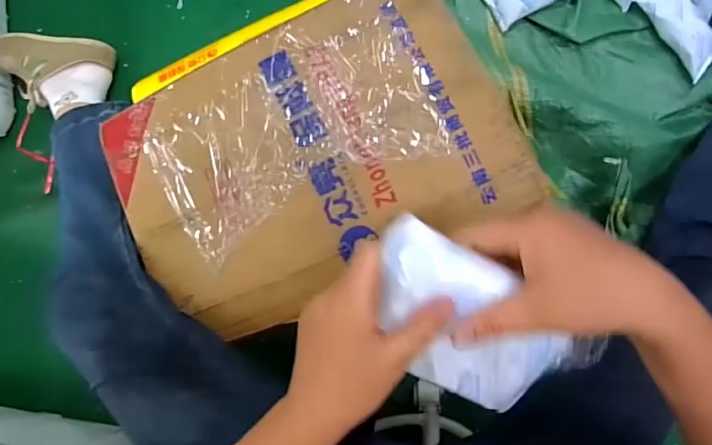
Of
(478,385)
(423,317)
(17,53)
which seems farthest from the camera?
(17,53)

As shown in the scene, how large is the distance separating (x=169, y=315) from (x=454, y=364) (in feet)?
0.961

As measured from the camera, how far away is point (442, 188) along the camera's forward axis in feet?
1.704

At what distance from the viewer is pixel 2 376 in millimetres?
731

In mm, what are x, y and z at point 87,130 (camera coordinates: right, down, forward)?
(-371, -134, 647)

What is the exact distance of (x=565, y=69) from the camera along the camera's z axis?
2.325ft

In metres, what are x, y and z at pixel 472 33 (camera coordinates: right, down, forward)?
(0.187, -0.265, 0.711)

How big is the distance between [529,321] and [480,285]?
42mm

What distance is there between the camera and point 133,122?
0.551 m

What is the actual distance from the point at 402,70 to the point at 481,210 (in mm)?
161

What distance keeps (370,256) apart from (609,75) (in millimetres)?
590

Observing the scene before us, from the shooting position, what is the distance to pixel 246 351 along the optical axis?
506 mm

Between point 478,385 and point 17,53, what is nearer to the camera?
point 478,385

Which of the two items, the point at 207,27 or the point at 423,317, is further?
the point at 207,27

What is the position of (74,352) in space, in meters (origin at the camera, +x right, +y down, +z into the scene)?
(-0.290, 0.141, 0.473)

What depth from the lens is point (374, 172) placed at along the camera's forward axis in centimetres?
52.7

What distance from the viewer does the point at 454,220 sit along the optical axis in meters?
0.514

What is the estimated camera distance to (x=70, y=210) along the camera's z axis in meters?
0.580

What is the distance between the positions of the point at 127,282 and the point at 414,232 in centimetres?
33.3

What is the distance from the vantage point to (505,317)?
304mm

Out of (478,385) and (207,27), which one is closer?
(478,385)

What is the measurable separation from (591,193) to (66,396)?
886 mm

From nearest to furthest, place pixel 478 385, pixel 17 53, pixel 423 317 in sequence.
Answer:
pixel 423 317 → pixel 478 385 → pixel 17 53
